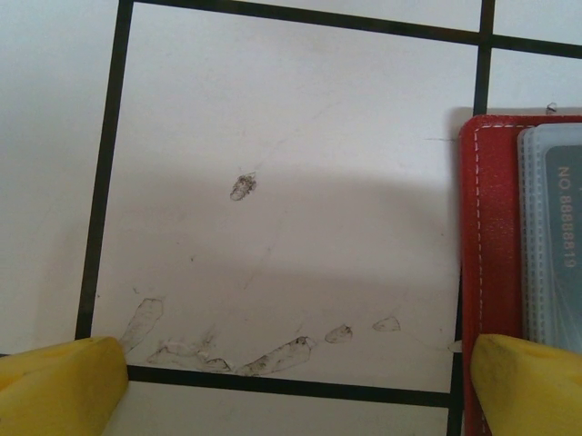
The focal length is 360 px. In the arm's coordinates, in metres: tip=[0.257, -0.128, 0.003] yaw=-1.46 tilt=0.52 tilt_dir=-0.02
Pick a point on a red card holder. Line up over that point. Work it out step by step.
Red card holder: pixel (486, 227)
Spot straight below the gripper: (294, 349)
Error right in the image ~ 0.050 m
Error up in the image ~ 0.032 m
Image right, in the arm's axes = (cos(yaw), sin(yaw)) = (cos(-1.46), sin(-1.46)) = (0.111, -0.994)
Image up, in the arm's axes = (-sin(yaw), cos(yaw)) = (0.994, 0.111)
Move = error right * image right + error up * image up = 0.050 * (0.111, -0.994) + 0.032 * (0.994, 0.111) = (0.037, -0.046) m
New position = tip + move = (0.257, -0.128) + (0.037, -0.046) = (0.294, -0.174) m
Length of the move = sqrt(0.037**2 + (-0.046)**2) = 0.059 m
Already lined up (within 0.02 m)? 0.059 >= 0.02, so no
